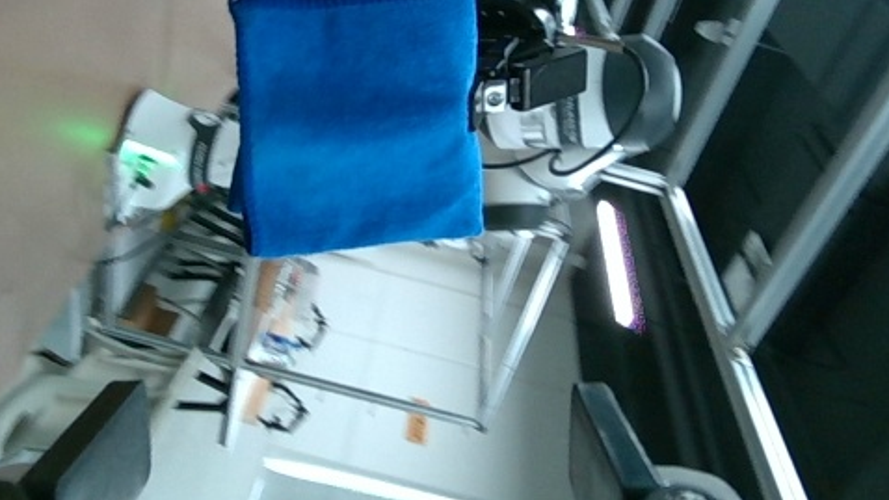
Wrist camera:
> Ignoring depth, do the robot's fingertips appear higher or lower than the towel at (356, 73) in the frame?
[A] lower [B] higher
A
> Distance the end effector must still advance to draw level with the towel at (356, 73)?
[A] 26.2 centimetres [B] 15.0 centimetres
B
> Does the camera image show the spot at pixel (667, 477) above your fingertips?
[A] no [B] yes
A
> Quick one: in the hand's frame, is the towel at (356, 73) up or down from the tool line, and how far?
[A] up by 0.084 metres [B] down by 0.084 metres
A
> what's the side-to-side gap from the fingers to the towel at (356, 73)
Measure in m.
left by 0.011 metres
